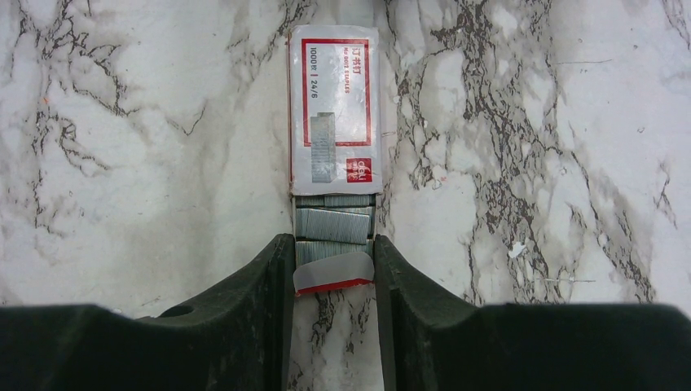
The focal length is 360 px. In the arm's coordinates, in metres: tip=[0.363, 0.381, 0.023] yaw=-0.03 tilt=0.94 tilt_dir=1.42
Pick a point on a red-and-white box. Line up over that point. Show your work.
Red-and-white box: pixel (332, 50)
Spot straight below the gripper: (335, 242)
Offset right in the image ≈ -0.002 m
Offset up in the image ≈ 0.077 m
Image right, in the arm's axes = (cos(yaw), sin(yaw)) = (cos(-0.03), sin(-0.03)) = (1.000, -0.030)
Image up, in the arm's axes = (-sin(yaw), cos(yaw)) = (0.030, 1.000)
Move = offset right × image right + offset up × image up = -0.002 × (1.000, -0.030) + 0.077 × (0.030, 1.000) = (0.000, 0.077) m
Target = tip + move = (0.363, 0.381) + (0.000, 0.077) = (0.363, 0.458) m
Length of the move = √(0.000² + 0.077²) = 0.077 m
Lined up before moving (within 0.02 m)? 0.077 ≥ 0.02, so no
